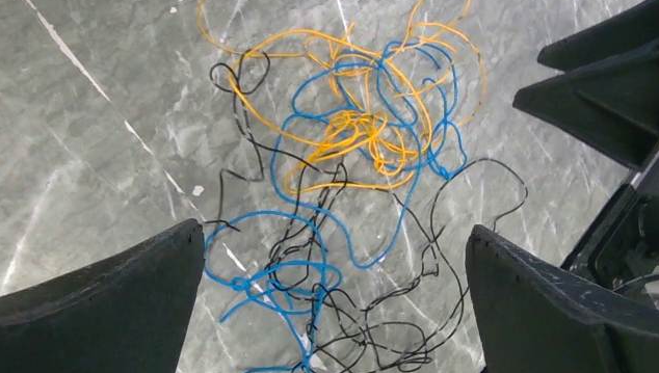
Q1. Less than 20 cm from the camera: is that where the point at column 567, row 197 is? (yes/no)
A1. no

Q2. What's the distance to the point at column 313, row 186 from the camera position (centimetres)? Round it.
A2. ~33 cm

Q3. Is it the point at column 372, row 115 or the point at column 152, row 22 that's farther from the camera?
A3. the point at column 372, row 115

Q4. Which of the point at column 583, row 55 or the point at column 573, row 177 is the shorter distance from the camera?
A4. the point at column 583, row 55

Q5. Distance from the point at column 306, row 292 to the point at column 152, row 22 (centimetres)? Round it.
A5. ~21 cm

